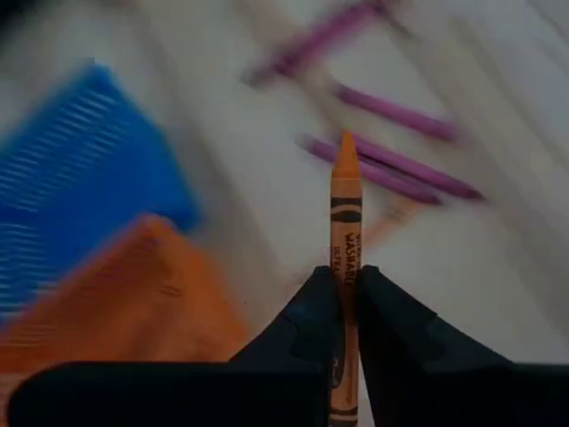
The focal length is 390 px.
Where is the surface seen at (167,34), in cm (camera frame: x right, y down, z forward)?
(-9.1, -13.9, 30.5)

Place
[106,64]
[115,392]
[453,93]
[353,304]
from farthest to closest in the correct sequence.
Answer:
[106,64], [453,93], [353,304], [115,392]

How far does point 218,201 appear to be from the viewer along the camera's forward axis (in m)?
0.260

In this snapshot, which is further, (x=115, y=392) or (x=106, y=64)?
(x=106, y=64)

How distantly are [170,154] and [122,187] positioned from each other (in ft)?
0.149

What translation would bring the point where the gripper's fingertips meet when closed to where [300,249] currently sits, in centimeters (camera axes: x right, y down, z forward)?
(-0.7, 0.3, 12.5)

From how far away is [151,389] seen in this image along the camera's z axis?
36 millimetres

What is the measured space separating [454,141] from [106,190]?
0.244m

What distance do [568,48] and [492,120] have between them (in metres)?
0.055

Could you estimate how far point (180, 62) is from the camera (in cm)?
29.5

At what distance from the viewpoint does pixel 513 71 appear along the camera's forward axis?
0.207m

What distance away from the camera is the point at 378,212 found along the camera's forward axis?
0.219 meters

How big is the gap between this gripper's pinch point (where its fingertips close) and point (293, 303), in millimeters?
33

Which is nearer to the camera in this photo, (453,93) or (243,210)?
(453,93)

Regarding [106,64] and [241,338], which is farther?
[106,64]

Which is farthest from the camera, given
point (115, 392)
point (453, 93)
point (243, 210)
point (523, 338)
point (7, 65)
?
point (7, 65)

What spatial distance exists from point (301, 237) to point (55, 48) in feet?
0.953

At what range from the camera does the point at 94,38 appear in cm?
33.5

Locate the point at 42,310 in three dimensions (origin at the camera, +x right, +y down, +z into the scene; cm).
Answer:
(-13.8, 5.5, 22.6)

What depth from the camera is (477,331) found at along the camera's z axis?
190 millimetres

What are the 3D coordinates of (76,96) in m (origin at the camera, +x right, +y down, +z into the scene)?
(-0.133, -0.075, 0.254)

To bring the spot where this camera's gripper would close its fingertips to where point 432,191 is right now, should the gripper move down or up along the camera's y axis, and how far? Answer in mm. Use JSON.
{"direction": "up", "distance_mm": 31}

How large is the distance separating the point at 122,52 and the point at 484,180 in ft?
0.950

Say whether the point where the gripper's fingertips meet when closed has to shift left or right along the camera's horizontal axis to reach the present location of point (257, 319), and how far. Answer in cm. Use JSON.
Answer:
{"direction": "left", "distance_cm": 3.3}

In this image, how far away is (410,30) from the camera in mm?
233

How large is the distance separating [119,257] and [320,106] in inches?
5.90

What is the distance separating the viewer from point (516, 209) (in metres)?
0.194
